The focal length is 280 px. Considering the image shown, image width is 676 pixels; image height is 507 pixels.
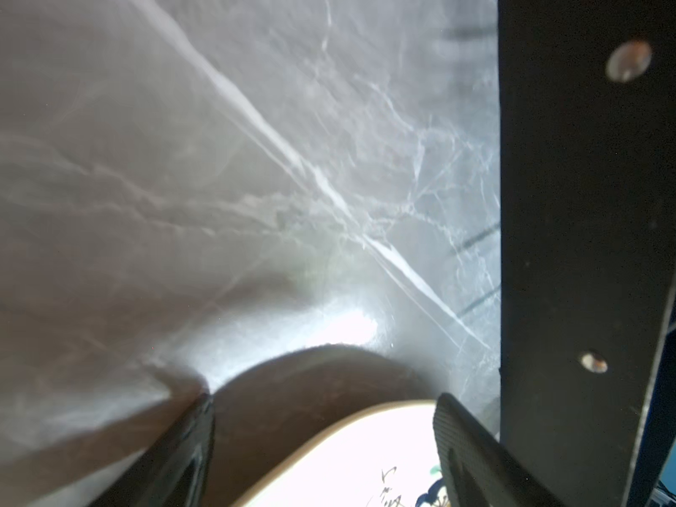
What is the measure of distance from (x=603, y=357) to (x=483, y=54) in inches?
5.03

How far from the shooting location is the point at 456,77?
0.415 feet

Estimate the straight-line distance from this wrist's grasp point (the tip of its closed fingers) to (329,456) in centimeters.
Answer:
2.2

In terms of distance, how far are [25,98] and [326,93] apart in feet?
0.251

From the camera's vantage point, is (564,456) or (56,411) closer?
(56,411)

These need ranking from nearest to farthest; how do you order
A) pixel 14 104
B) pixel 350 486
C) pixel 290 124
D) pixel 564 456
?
pixel 14 104 → pixel 290 124 → pixel 350 486 → pixel 564 456

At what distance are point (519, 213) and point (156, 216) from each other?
12.7cm

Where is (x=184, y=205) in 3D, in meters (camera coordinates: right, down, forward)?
(-0.044, -0.013, 0.080)

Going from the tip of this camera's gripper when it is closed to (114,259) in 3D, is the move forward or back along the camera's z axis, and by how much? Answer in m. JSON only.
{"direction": "back", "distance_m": 0.023}

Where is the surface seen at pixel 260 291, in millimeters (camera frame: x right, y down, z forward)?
(-27, 12, 98)

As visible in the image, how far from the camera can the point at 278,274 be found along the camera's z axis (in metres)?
0.100

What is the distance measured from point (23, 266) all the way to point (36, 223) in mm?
10

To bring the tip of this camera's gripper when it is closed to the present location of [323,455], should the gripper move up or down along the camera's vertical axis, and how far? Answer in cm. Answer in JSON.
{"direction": "down", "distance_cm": 1.9}

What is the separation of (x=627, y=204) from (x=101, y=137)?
14.6cm

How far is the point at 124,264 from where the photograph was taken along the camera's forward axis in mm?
75

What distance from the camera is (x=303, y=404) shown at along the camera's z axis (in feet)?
0.390

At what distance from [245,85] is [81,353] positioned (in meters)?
0.083

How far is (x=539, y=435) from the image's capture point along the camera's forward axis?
14.3 centimetres

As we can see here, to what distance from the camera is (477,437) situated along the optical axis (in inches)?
3.09

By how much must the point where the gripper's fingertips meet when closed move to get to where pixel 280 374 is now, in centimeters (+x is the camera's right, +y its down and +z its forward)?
(-1.9, -0.5, 1.4)

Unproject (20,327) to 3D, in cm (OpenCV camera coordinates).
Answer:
(-7.7, 1.7, 6.6)

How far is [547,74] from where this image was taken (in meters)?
0.091

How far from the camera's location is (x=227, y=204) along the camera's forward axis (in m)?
0.086

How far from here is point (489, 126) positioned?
14.6cm

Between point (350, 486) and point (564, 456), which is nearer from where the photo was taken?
point (350, 486)

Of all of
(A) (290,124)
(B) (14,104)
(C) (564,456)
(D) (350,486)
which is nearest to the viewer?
(B) (14,104)

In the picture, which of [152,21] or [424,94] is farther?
[424,94]
